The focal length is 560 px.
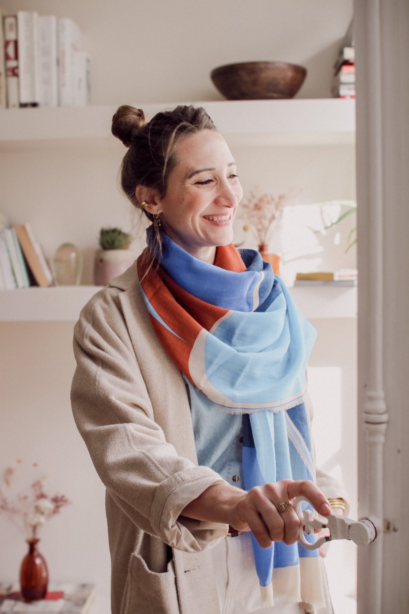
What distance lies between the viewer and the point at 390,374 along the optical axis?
1.88ft

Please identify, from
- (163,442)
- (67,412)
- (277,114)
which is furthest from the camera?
(67,412)

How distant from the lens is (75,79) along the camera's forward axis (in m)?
1.87

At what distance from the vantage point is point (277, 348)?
3.02 ft

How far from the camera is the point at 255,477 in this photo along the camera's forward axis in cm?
87

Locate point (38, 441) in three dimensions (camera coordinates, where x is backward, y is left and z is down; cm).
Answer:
(-209, 63, 51)

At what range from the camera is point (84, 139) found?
5.99ft

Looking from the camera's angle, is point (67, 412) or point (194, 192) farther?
point (67, 412)

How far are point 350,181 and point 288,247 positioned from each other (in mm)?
323

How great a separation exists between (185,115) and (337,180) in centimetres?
125

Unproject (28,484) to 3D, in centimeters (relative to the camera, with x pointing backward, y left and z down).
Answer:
(-210, 67, 67)

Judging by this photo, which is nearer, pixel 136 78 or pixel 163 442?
pixel 163 442

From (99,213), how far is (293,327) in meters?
1.27

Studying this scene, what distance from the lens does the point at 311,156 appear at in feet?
6.59

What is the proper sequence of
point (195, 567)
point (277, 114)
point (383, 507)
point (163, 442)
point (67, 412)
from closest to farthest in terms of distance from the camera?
point (383, 507)
point (163, 442)
point (195, 567)
point (277, 114)
point (67, 412)

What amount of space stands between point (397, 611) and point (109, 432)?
373mm

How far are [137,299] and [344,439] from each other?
4.57ft

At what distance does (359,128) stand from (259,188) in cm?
144

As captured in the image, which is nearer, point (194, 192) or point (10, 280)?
point (194, 192)

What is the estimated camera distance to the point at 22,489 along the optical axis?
210cm

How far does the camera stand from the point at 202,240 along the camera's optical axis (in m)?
0.89

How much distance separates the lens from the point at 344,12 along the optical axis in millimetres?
1956

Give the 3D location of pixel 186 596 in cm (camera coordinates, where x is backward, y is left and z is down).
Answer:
(-82, 3, 43)
